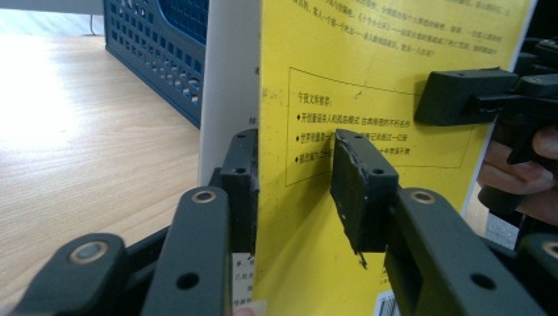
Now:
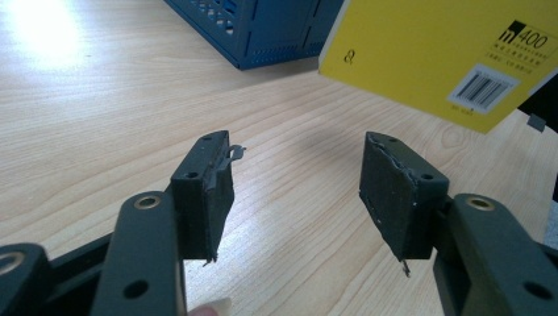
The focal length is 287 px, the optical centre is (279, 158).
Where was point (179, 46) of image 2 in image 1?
[149, 115]
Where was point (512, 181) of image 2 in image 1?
hidden
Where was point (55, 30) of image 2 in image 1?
[32, 109]
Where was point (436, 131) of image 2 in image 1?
hidden
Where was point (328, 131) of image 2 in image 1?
hidden
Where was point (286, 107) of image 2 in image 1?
hidden
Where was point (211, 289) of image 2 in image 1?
out of view
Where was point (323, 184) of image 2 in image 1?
hidden
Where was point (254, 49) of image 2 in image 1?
hidden
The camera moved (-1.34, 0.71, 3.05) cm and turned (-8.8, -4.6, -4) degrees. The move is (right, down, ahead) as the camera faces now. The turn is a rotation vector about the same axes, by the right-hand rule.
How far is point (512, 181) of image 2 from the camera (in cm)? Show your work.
In image 1: hidden, so can't triangulate
Depth ~ 27.9 cm
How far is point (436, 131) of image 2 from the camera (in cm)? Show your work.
In image 1: hidden, so can't triangulate
Depth ~ 30.7 cm
